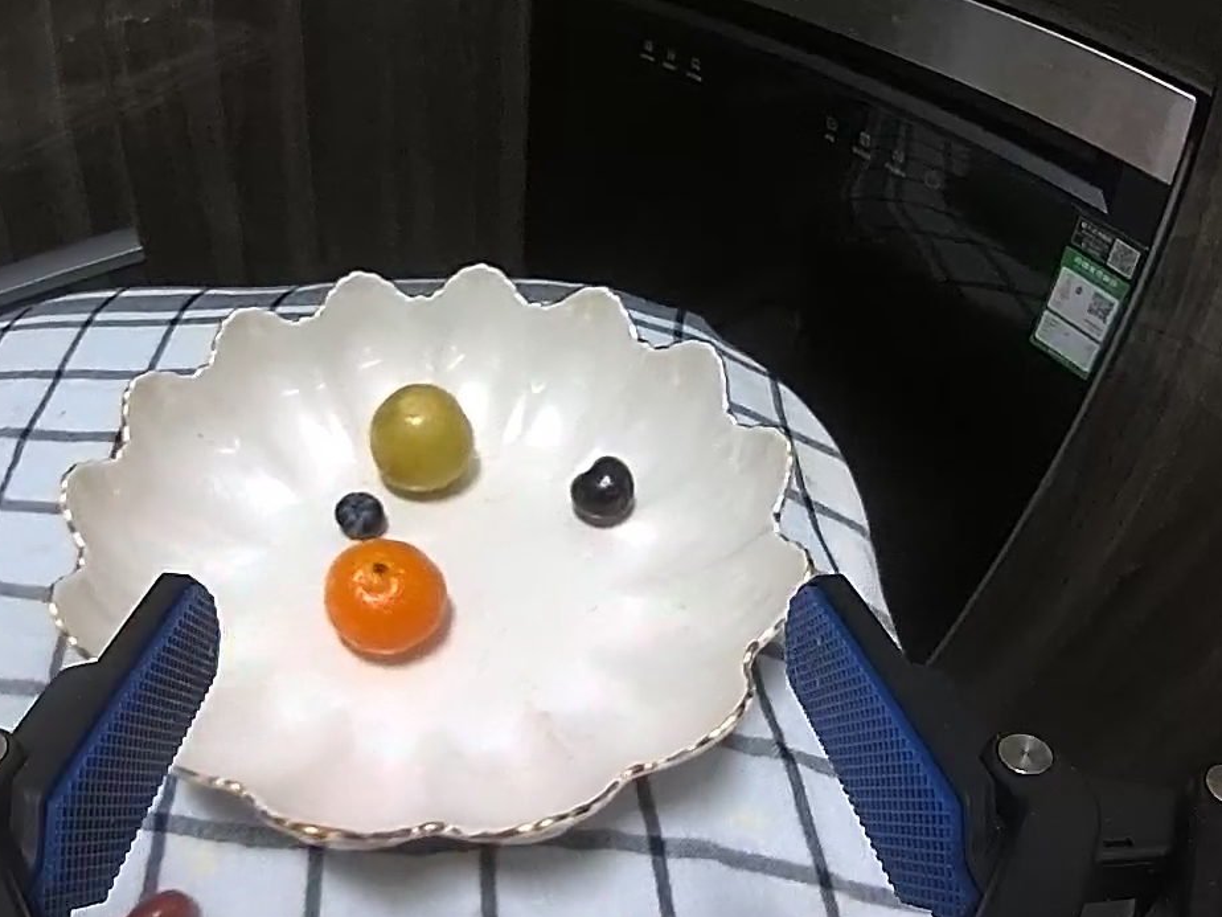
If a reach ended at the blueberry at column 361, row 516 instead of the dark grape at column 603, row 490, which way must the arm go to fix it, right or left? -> Right.
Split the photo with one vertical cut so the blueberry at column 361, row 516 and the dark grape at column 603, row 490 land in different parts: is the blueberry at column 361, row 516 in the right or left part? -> Left.
